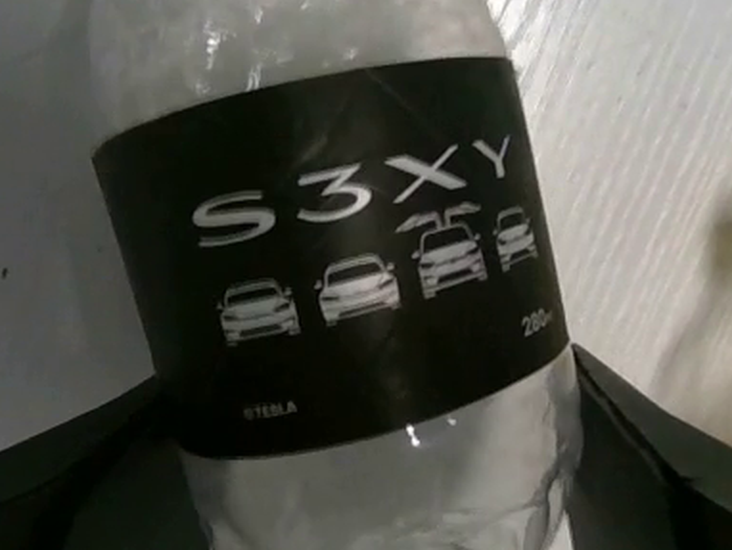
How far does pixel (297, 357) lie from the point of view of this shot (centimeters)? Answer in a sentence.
The camera is separated from pixel (297, 357) by 9.5 centimeters.
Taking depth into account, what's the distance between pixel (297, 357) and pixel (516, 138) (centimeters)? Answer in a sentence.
The direct distance between pixel (297, 357) and pixel (516, 138) works out to 4.4 centimeters.
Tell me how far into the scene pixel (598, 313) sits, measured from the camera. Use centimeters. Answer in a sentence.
Pixel (598, 313) lies at roughly 16.3 centimeters from the camera.
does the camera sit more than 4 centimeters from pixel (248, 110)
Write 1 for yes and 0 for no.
1
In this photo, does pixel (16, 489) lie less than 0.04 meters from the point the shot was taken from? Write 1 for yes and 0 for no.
0
